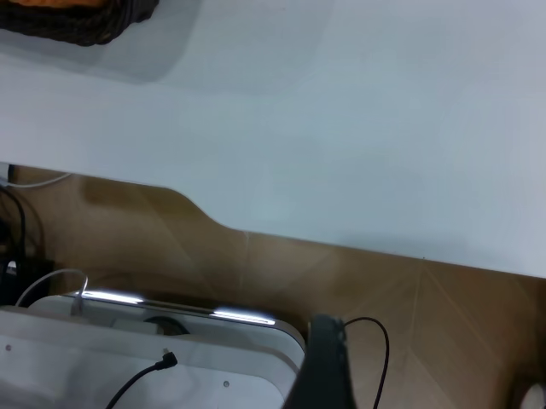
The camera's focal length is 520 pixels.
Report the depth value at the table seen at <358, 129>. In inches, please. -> 16.0 inches.
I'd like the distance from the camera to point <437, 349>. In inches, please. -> Depth: 45.1 inches.
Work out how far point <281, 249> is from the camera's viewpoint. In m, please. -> Close to 1.152 meters.
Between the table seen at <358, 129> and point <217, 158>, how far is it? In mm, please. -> Estimated: 114 millimeters.
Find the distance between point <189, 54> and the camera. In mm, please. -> Close to 417 millimeters.
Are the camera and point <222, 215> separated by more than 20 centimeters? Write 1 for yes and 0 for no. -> 1
